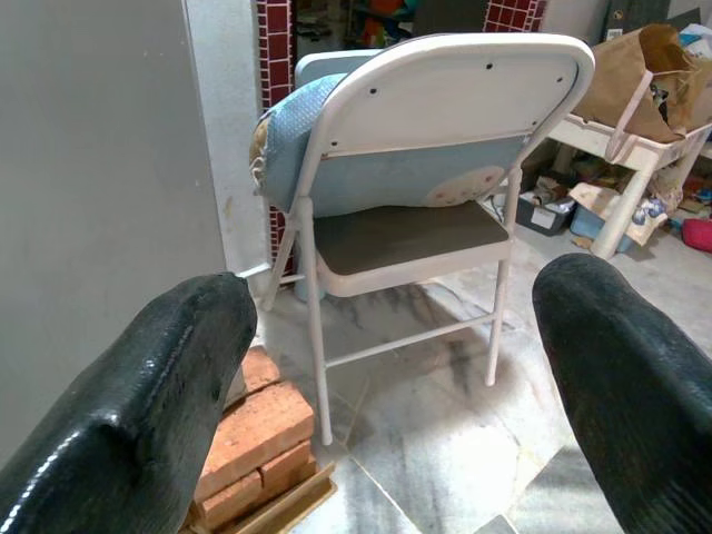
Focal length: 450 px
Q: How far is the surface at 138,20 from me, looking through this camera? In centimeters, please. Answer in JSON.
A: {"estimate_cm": 38.4}
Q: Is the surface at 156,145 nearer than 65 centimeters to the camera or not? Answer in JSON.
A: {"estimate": true}
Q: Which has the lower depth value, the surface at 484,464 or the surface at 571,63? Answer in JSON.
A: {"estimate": "surface at 571,63"}
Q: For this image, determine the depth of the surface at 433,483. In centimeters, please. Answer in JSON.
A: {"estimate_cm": 84.6}
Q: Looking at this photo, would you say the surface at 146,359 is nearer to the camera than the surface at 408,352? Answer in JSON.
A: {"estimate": true}
